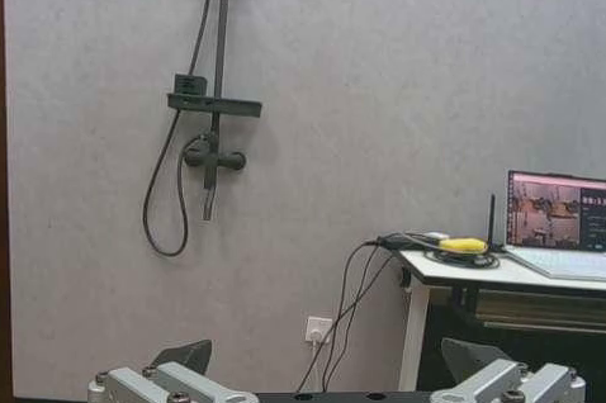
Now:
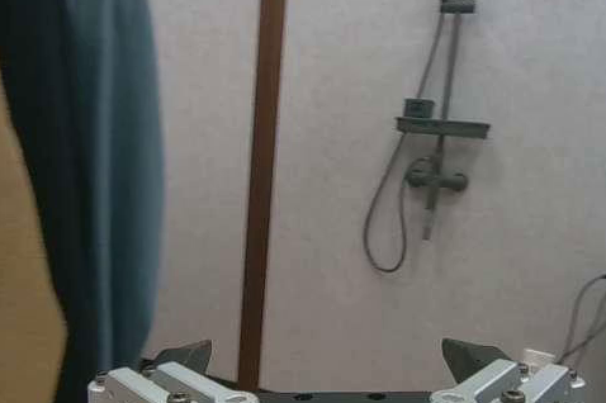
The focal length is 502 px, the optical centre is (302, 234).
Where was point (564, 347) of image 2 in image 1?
[338, 311]
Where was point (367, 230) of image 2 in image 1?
[145, 213]
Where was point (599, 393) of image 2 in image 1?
[370, 349]
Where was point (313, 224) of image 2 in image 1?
[86, 210]
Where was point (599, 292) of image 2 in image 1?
[363, 258]
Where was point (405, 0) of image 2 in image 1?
out of view
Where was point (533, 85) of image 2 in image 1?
[298, 66]
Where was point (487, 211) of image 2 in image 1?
[264, 188]
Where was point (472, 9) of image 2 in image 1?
out of view
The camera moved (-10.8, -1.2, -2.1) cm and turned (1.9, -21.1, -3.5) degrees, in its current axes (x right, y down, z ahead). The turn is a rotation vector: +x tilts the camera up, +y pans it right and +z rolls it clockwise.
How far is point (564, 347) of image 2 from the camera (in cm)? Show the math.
In image 1: (338, 311)
Lens distortion: small
With the camera's turn undone = (338, 311) rotated by (-1.9, 21.1, 3.5) degrees = (533, 345)
Parallax in x = 533 - 564 = -31 px
Pixels from centre = 533 - 302 = 231 px
Depth = (focal length · move right - pixels from centre · move ahead) / parallax = (502 · (-10.8) - 231 · (-2.1)) / (-31) = (-5421.6 - (-485.1)) / (-31) = -4936.5 / (-31) = 159.2 cm
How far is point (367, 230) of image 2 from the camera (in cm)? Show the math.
In image 1: (145, 213)
Lens distortion: small
With the camera's turn undone = (145, 213) rotated by (-1.9, 21.1, 3.5) degrees = (336, 227)
Parallax in x = 336 - 367 = -31 px
Pixels from centre = 336 - 302 = 34 px
Depth = (focal length · move right - pixels from centre · move ahead) / parallax = (502 · (-10.8) - 34 · (-2.1)) / (-31) = (-5421.6 - (-71.4)) / (-31) = -5350.2 / (-31) = 172.6 cm
